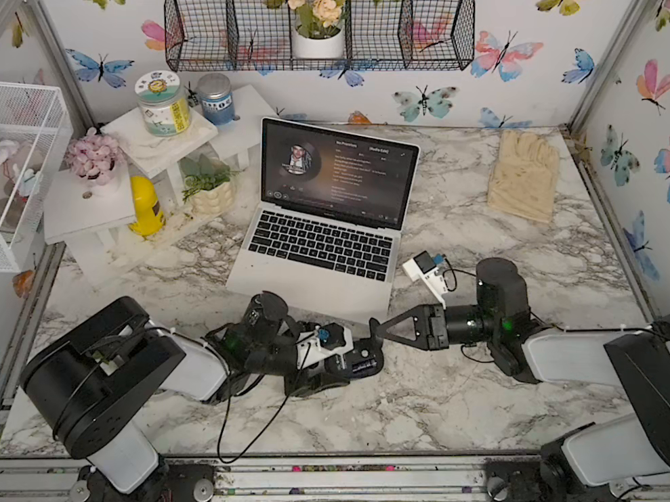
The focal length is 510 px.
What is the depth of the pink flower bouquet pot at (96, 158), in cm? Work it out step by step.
Physical size ~ 8.2 cm
Endpoints: (78, 176), (115, 139)
Size in pixels = sqrt((115 - 78)**2 + (176 - 139)**2) = 52 px
Distance from the camera = focal length * physical size / size in pixels = 510 * 8.2 / 52 = 80.4 cm
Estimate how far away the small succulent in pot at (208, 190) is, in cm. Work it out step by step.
Physical size ~ 10.8 cm
Endpoints: (181, 190), (234, 190)
Size in pixels = 234 - 181 = 53 px
Distance from the camera = focal length * physical size / size in pixels = 510 * 10.8 / 53 = 103.9 cm
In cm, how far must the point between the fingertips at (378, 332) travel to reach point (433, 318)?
9.5
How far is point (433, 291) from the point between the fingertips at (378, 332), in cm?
10.7
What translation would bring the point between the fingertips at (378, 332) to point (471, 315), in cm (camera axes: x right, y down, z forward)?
13.4, -3.6, -3.4
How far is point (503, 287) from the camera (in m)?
0.700
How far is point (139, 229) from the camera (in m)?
1.008
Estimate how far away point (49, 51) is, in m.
1.062
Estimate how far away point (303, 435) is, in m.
0.810
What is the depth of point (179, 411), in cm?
83.1
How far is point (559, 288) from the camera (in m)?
0.972
